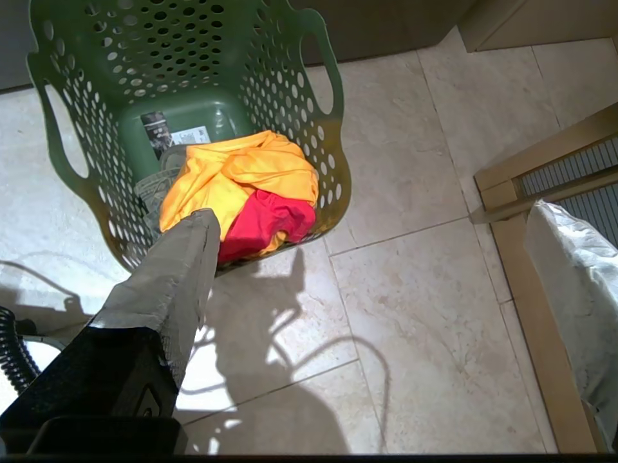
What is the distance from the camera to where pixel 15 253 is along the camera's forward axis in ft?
2.246

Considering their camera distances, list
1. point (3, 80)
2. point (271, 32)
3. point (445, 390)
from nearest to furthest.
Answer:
point (271, 32) → point (3, 80) → point (445, 390)

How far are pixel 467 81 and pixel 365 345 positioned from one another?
64.4 centimetres

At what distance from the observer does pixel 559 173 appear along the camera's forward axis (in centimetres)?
69.0

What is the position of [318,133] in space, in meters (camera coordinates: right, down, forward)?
(0.014, -0.128, 0.546)

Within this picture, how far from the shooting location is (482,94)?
94.3 cm

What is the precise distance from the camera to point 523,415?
0.833 metres

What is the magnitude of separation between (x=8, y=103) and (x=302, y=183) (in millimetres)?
534

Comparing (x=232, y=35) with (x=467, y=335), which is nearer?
(x=232, y=35)

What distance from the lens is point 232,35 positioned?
651mm

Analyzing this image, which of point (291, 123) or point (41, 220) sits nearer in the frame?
point (291, 123)

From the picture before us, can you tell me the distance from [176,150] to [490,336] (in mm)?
717

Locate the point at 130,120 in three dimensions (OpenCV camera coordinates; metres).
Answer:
(-0.307, -0.192, 0.744)

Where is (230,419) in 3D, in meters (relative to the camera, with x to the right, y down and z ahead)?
(-0.132, 0.319, 0.712)

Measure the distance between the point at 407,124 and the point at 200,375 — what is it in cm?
64.2

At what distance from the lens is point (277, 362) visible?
745mm

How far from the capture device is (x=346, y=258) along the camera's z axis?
805 millimetres

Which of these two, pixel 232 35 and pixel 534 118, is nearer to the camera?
pixel 232 35

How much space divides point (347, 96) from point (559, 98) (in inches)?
22.14

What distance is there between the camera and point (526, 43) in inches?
38.11

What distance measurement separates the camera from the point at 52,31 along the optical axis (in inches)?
19.26

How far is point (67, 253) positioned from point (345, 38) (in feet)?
2.012

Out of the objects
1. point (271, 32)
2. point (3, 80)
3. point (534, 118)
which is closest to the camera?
point (271, 32)
